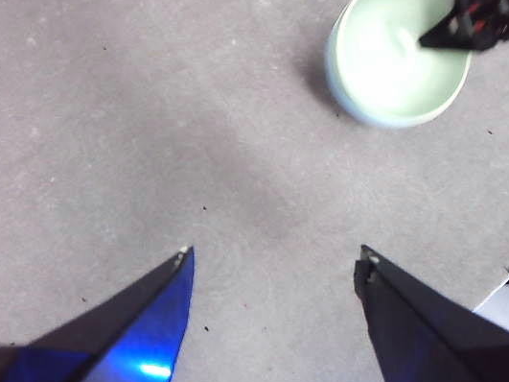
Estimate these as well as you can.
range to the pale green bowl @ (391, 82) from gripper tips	0.381 metres.
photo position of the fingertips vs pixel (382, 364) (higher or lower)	Higher.
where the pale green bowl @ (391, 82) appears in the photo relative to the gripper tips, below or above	Above.
